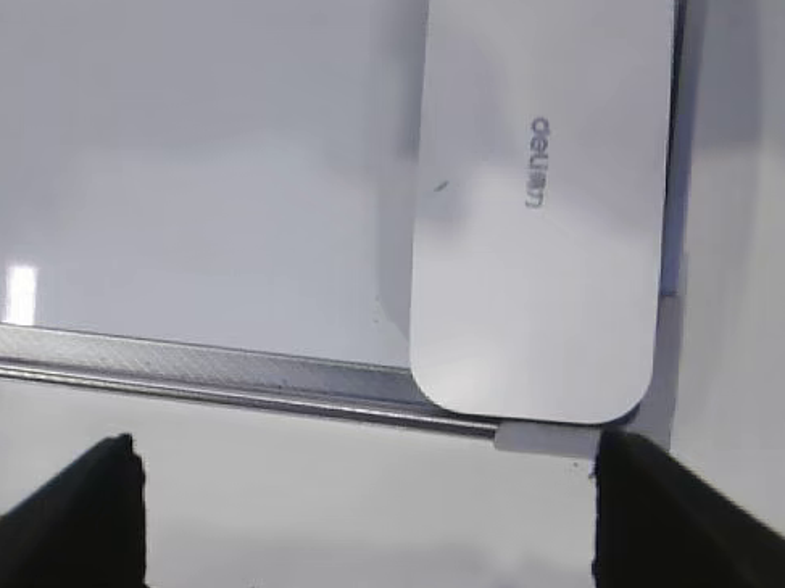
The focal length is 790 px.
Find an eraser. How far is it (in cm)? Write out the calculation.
Location: (539, 186)
Edges: (419, 179), (664, 194)
Size in pixels = √((664 - 419)² + (194 - 179)²) = 245 px
Physical size ≈ 6.3 cm
Distance from the camera = focal length × physical size / size in pixels = 790 × 6.3 / 245 = 20.3 cm
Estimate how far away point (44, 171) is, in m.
0.258
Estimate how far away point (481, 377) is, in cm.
21.1
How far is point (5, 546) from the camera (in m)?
0.087
